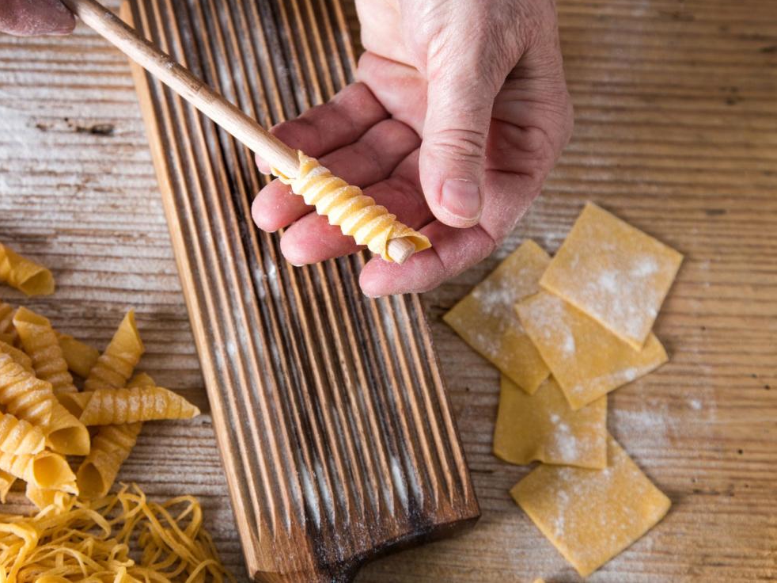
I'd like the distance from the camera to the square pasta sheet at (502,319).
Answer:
47.3 cm
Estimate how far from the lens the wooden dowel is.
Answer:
40.2 cm
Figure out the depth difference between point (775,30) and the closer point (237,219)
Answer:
7.1 cm
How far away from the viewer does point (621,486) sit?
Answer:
45.8 cm
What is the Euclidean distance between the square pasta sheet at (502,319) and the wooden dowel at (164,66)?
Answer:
16.6 cm
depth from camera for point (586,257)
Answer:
47.8 cm
